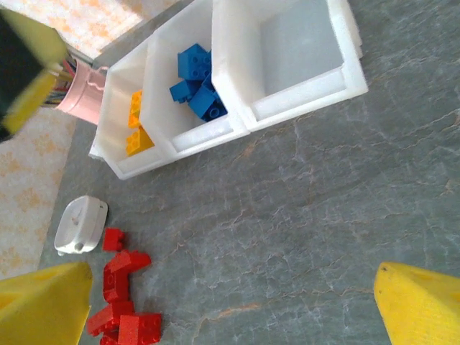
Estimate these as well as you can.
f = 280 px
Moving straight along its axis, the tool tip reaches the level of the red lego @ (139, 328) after 13.9 cm.
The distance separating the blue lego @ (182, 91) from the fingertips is 31.2 cm.
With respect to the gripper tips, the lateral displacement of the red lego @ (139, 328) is 10.7 cm left.
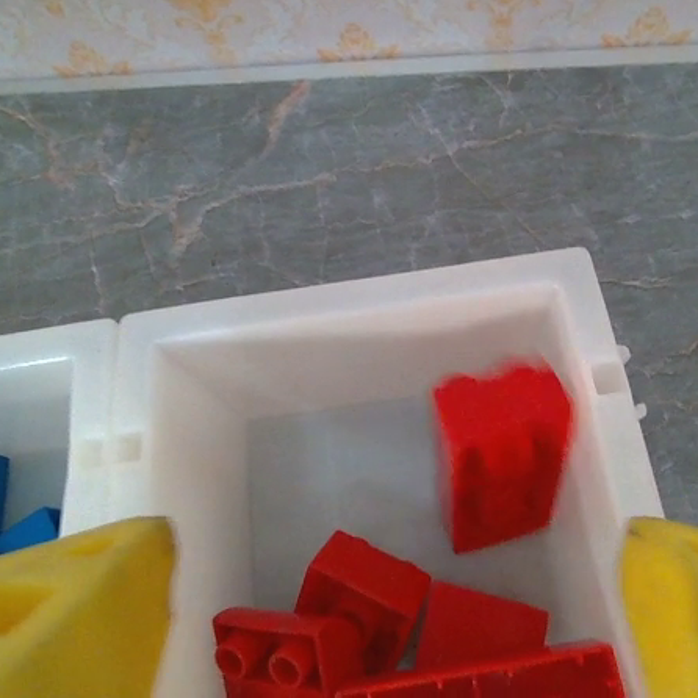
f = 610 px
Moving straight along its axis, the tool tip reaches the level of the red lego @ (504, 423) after 5.3 cm.
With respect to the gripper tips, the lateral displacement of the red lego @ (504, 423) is 2.5 cm right.
